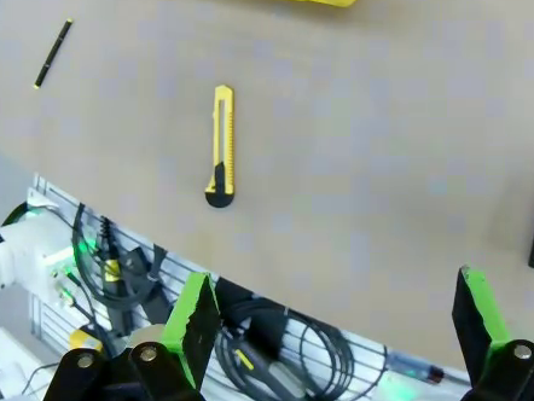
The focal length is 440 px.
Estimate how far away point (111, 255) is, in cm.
74.3
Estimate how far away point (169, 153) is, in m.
0.537
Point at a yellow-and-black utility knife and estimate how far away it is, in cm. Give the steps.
Pixel: (219, 193)
Endpoints: (219, 85), (219, 207)
Size in pixels = 207 - 85 = 122 px
Real size ≈ 14.4 cm
Distance from the camera = focal length * real size / size in pixels = 440 * 14.4 / 122 = 51.9 cm
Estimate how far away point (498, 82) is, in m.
0.423
